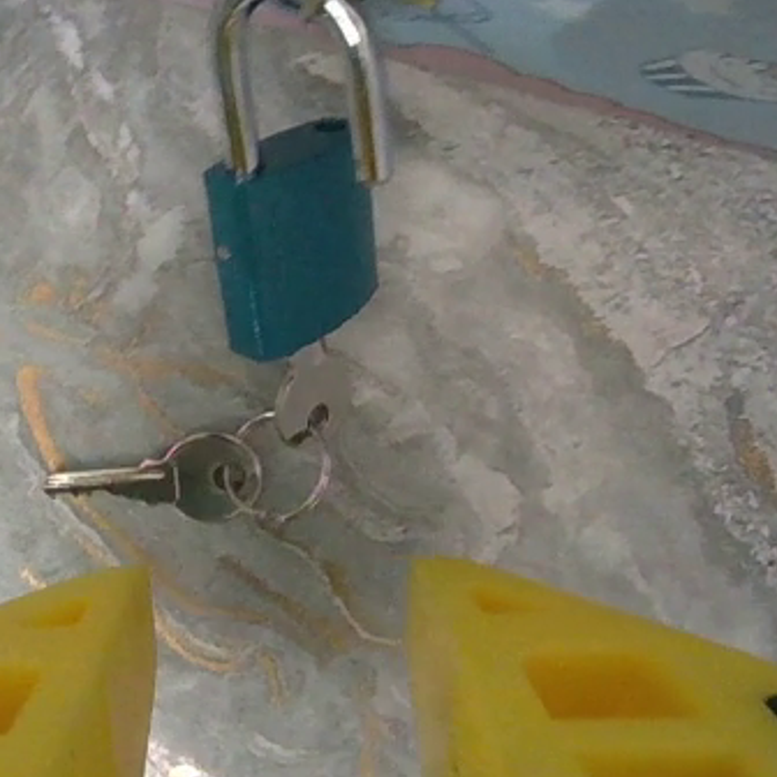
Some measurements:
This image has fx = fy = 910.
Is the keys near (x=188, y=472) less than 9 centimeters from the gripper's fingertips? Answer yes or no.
yes
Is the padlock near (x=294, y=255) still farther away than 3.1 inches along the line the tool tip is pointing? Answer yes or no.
no
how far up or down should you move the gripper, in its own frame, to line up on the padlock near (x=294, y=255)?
up by 2.4 centimeters
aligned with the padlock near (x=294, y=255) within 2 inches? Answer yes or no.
yes
